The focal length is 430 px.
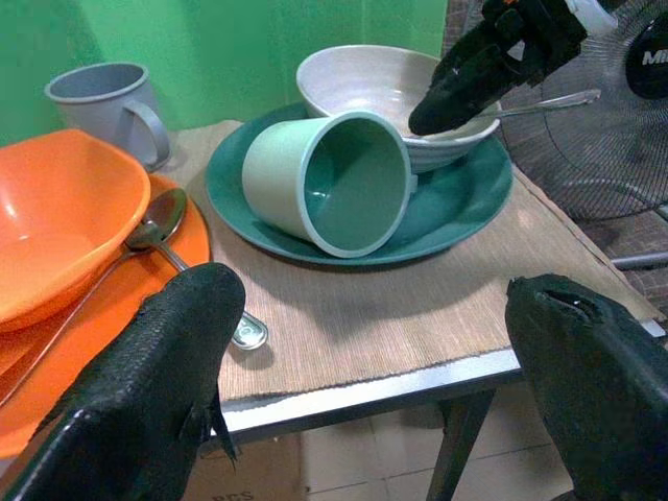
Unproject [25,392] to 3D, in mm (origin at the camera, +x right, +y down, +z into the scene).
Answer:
(-159, 73, 215)

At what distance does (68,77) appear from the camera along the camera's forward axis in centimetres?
34.8

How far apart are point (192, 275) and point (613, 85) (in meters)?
0.591

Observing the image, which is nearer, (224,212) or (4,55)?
(224,212)

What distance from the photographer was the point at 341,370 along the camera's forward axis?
0.224 m

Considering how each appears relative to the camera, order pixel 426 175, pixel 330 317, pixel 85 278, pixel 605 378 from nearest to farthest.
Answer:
pixel 605 378 → pixel 85 278 → pixel 330 317 → pixel 426 175

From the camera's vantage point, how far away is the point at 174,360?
6.7 centimetres

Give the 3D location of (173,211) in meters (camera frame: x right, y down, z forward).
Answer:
(-0.116, -0.027, 0.299)

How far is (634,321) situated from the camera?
7.1 centimetres

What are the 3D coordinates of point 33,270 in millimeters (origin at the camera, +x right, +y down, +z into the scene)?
(-195, 14, 270)

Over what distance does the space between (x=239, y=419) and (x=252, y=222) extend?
120 mm

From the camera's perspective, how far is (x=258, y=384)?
0.219 meters

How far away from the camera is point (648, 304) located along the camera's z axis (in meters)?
0.250

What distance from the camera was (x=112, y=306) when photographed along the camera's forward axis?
25.3 centimetres

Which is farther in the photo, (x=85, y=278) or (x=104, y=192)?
(x=104, y=192)

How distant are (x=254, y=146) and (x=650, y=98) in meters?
0.524

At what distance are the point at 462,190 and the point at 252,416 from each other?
8.23 inches

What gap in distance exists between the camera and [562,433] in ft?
0.253

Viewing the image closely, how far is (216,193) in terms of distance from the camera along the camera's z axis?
0.291 m

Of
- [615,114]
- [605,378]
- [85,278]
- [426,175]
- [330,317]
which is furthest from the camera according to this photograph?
[615,114]

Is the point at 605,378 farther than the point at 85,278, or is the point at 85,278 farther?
the point at 85,278

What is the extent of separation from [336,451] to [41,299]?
2.382 ft

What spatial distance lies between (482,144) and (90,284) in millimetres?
287
